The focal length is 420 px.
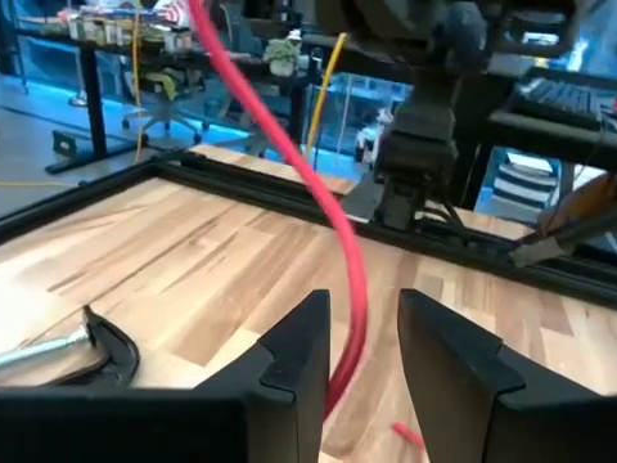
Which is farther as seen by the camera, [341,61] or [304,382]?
[341,61]

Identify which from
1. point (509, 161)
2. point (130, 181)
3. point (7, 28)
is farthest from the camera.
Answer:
point (7, 28)

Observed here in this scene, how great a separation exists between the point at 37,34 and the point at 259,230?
7.740 feet

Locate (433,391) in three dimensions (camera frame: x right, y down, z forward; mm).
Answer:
(23, 30, 76)

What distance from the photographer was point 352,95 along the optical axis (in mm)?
3247

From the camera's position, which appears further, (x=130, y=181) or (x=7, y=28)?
(x=7, y=28)

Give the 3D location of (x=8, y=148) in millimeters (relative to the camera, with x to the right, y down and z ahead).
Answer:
(-2058, -569, 2871)

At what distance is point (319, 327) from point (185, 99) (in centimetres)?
359.7

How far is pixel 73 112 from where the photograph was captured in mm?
3755

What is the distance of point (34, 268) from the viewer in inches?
15.89

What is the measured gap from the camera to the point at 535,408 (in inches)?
1.80

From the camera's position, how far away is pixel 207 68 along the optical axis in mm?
1945

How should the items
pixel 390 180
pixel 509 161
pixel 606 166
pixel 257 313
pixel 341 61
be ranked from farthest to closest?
pixel 509 161
pixel 341 61
pixel 606 166
pixel 390 180
pixel 257 313

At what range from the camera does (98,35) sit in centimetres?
203.6

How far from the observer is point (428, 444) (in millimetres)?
81

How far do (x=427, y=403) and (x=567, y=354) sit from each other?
38.2 cm

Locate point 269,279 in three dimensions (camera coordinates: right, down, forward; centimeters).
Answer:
(-4.0, 5.0, 43.2)

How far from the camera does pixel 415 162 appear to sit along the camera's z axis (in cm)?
46.0

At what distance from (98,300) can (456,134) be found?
0.72 m

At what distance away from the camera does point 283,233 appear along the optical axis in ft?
1.72

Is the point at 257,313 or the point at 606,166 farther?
the point at 606,166

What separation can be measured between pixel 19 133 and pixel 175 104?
1.16 meters

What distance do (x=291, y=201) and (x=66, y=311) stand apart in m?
0.30
